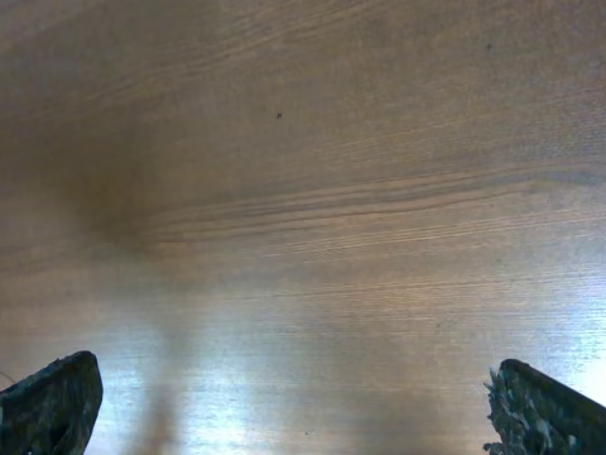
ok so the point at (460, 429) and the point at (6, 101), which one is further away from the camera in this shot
The point at (6, 101).

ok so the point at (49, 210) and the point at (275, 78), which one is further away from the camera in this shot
The point at (49, 210).

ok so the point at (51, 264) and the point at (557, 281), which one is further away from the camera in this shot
The point at (51, 264).

